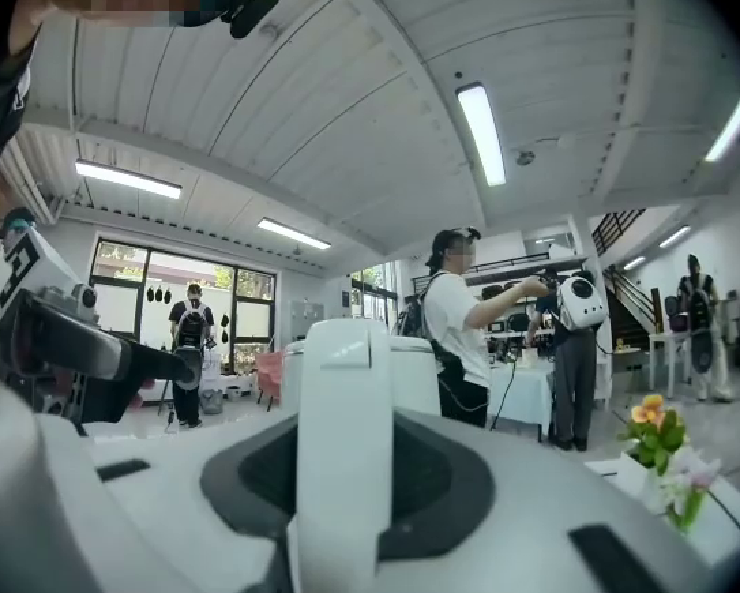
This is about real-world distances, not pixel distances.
The estimated distance from point column 217, row 207 to point column 305, row 123 is 5.9 feet.
In the real scene, point column 266, row 162 and point column 417, row 277 are separated by 18.3 feet, point to point.
The depth of point column 375, row 285 is 19.1 feet.
Of point column 266, row 162 and point column 305, row 123, the camera is closer to point column 305, row 123.
The vector from point column 375, row 285 to point column 210, row 304 has a length of 13.4 feet.
